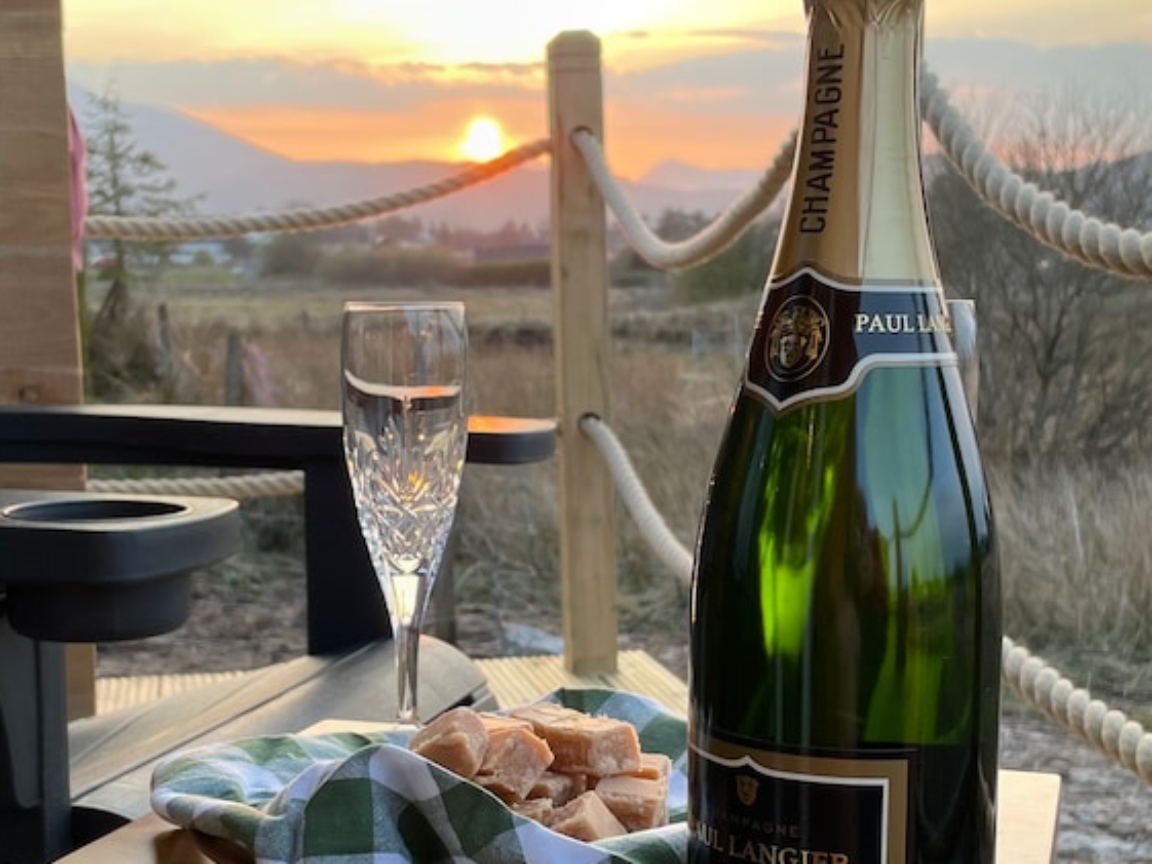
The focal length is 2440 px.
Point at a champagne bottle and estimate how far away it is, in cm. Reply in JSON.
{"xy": [847, 553], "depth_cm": 70.8}
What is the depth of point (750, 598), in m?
0.723
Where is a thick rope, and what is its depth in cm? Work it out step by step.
Pixel: (315, 216)
Opposite edges: (93, 237), (545, 152)
Span in the image = √((545 - 93)² + (237 - 152)²) = 460 px
Actual span ≈ 53.6 cm
Depth = focal length · actual span / span in the image = 2440 · 53.6 / 460 = 284.3 cm
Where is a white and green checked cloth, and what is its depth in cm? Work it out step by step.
Pixel: (426, 817)
Opposite edges: (155, 787), (680, 846)
Span in the image = √((680 - 155)² + (846 - 787)²) = 528 px
Actual span ≈ 16.9 cm
Depth = focal length · actual span / span in the image = 2440 · 16.9 / 528 = 78.1 cm
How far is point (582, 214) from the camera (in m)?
2.710
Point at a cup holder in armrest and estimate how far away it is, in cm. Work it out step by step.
Pixel: (136, 565)
Opposite edges: (7, 612), (237, 516)
Span in the image = √((237 - 7)² + (612 - 516)²) = 249 px
Actual span ≈ 9.5 cm
Depth = focal length · actual span / span in the image = 2440 · 9.5 / 249 = 93.1 cm
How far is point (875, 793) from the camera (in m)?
0.674
